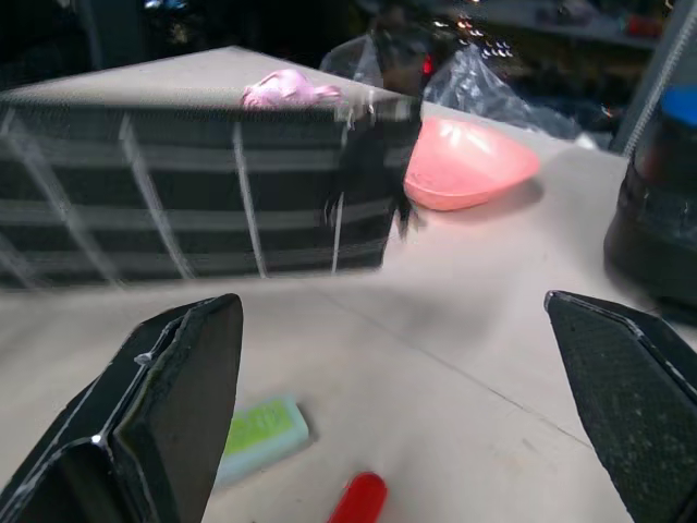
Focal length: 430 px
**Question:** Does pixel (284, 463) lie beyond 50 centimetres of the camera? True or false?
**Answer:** False

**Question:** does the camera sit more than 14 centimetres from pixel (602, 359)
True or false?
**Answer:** False

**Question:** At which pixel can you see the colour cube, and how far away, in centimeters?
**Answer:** I can't answer that: there isn't a colour cube in the photo.

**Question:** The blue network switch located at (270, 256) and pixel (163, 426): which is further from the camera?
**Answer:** The camera can't see the blue network switch from here.

